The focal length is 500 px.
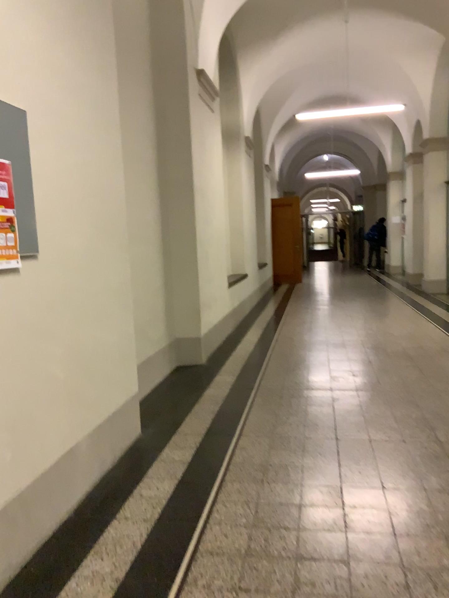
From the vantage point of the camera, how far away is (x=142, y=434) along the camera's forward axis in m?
3.28

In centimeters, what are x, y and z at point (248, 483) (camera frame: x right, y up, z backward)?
(13, -99, -256)

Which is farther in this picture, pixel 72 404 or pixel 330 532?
pixel 72 404

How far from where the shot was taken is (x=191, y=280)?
16.3 feet

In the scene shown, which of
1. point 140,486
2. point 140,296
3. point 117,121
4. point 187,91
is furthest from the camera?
point 187,91

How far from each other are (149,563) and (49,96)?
6.61 feet

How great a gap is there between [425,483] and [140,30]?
386cm

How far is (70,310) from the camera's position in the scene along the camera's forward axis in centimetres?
237

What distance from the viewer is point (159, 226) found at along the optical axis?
190 inches

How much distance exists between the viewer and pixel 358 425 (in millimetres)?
3289

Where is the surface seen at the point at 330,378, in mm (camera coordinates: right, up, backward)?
(925, -750, -4324)

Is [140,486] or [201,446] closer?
[140,486]

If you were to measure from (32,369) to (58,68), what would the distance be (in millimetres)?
1370

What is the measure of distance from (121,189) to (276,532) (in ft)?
6.82

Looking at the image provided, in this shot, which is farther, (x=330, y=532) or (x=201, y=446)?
(x=201, y=446)

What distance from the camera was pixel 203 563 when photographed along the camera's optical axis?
1944 millimetres

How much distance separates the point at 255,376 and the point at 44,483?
262cm

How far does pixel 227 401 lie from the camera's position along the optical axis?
3.87m

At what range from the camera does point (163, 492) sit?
2504mm

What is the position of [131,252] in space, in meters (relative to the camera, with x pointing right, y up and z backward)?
(-0.67, 0.29, -3.60)

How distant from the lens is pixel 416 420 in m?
3.35

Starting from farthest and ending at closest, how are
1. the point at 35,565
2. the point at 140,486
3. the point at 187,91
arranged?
1. the point at 187,91
2. the point at 140,486
3. the point at 35,565

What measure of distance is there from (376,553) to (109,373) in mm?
1615
